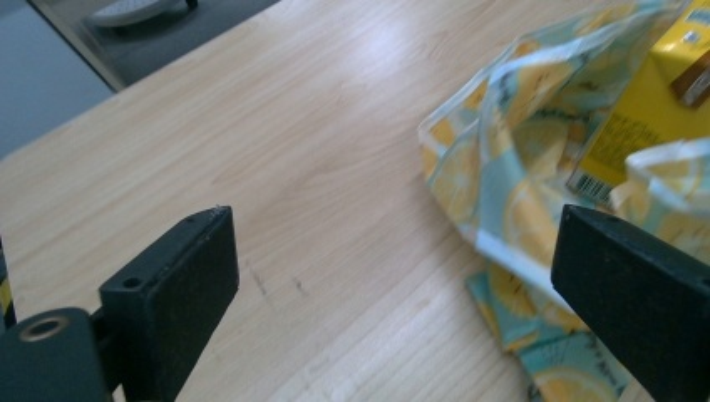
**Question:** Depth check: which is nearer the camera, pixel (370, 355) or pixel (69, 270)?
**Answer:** Between pixel (370, 355) and pixel (69, 270), the one more in the foreground is pixel (370, 355).

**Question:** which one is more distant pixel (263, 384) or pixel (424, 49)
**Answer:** Checking pixel (263, 384) against pixel (424, 49), the farther from the camera turns out to be pixel (424, 49).

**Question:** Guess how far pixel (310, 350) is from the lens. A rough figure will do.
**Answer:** The distance between the camera and pixel (310, 350) comes out to 213 millimetres.

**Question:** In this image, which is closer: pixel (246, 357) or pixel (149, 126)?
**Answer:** Weighing pixel (246, 357) against pixel (149, 126) for camera distance, the nearer is pixel (246, 357).

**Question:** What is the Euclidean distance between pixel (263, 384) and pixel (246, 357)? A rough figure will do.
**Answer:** As the crow flies, pixel (263, 384) to pixel (246, 357) is 19 millimetres.

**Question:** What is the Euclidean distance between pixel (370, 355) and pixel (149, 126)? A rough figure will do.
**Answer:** A string stretched from pixel (370, 355) to pixel (149, 126) would measure 289 millimetres.

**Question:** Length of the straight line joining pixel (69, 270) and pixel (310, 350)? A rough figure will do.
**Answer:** The straight-line distance between pixel (69, 270) and pixel (310, 350) is 199 millimetres.

